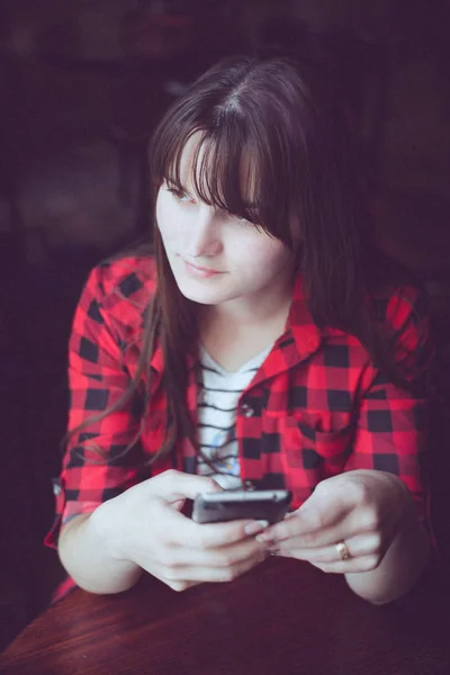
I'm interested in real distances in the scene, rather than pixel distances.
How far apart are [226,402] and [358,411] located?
18 cm

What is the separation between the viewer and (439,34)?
0.77 metres

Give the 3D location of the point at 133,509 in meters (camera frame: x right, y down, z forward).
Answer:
(-0.10, 0.18, 0.65)

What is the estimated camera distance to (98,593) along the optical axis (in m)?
0.69

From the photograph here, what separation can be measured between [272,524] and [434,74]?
23.9 inches

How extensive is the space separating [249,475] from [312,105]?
0.49 meters

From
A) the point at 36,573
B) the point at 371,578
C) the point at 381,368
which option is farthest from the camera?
the point at 36,573

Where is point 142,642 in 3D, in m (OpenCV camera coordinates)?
(-0.09, 0.31, 0.63)

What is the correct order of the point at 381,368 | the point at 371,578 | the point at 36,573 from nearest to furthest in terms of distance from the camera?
the point at 371,578, the point at 381,368, the point at 36,573

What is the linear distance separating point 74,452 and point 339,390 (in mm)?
367

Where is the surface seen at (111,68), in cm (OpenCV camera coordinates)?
(-14, -34, 77)

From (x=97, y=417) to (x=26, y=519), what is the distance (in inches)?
12.8

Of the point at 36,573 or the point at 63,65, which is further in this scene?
the point at 36,573

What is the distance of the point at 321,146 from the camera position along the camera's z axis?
65 centimetres

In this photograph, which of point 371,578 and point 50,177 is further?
point 50,177

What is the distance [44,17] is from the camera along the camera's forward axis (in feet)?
2.39

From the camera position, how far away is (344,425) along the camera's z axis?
0.84 meters

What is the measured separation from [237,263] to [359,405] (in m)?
0.29

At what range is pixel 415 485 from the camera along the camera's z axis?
0.78m

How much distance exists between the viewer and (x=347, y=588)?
697mm

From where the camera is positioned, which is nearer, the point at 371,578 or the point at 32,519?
the point at 371,578

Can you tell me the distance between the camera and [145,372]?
83 cm

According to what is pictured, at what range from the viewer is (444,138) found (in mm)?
847
